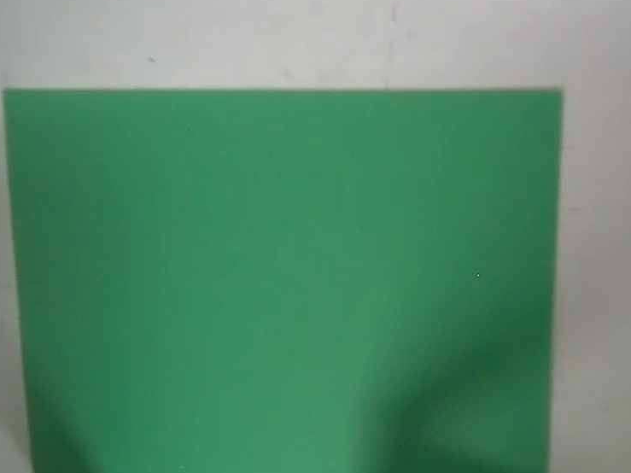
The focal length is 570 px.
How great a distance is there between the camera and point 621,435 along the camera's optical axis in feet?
0.285

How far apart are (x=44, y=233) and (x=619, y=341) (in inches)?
4.70

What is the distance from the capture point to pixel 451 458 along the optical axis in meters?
0.102

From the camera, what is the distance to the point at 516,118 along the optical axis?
8.8 cm

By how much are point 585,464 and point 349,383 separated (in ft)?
0.146

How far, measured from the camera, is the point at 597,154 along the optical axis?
8.3 centimetres

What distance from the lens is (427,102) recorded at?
95 mm

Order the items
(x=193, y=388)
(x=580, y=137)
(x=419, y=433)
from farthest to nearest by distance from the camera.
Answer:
1. (x=193, y=388)
2. (x=419, y=433)
3. (x=580, y=137)

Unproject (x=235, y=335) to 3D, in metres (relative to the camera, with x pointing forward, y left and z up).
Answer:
(0.121, 0.014, -0.018)

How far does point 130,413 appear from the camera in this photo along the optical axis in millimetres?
138

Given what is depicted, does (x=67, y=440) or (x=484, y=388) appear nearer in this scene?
(x=484, y=388)

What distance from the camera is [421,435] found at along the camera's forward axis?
0.105 meters

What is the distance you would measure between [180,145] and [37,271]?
0.047m

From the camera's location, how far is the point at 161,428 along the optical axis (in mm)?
134

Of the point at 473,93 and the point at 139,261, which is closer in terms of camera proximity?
the point at 473,93

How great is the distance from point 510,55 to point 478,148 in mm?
15

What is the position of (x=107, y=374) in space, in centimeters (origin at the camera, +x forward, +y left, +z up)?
(13.9, 4.2, -2.8)

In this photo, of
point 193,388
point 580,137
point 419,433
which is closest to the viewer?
point 580,137

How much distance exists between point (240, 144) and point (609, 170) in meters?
0.067

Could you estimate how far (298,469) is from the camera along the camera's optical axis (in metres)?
0.119

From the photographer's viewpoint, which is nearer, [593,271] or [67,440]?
[593,271]

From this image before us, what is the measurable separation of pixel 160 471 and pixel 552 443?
0.278 ft

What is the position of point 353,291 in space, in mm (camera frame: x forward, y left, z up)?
(107, -8, -9)
